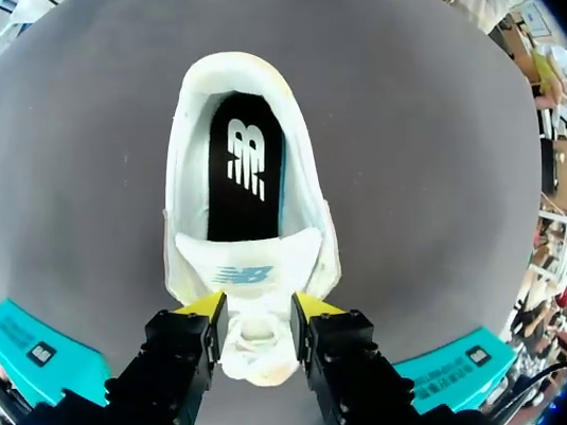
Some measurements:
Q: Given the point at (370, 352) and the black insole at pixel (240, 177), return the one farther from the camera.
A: The black insole at pixel (240, 177) is farther.
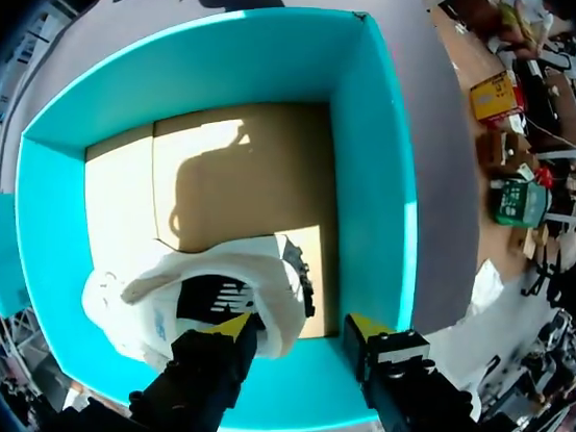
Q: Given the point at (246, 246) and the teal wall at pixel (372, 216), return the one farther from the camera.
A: The point at (246, 246) is farther.
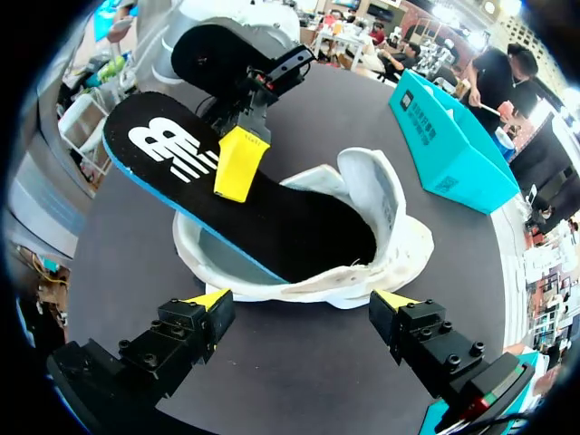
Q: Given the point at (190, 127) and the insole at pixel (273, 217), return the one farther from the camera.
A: The insole at pixel (273, 217) is farther.
